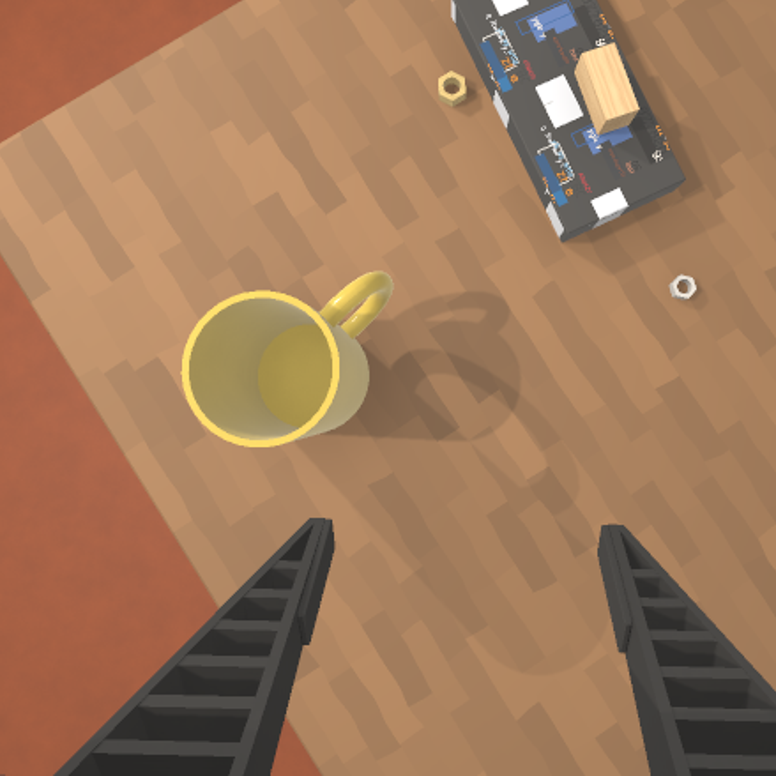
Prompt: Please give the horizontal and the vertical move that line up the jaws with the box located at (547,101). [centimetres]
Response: 4.2 centimetres to the right / 2.7 centimetres up

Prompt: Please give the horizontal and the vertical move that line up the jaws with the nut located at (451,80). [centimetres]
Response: 1.4 centimetres to the left / 3.6 centimetres up

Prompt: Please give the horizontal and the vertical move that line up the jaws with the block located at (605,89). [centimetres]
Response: 7.1 centimetres to the right / 3.6 centimetres up

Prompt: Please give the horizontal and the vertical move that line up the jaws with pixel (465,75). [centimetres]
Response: 0.6 centimetres to the left / 3.8 centimetres up

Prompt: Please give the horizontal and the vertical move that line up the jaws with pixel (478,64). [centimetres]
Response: 0.2 centimetres to the right / 4.4 centimetres up

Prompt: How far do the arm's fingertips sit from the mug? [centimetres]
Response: 29.1 centimetres

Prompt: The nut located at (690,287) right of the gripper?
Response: yes

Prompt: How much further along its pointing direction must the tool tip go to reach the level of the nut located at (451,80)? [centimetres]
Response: 34.2 centimetres

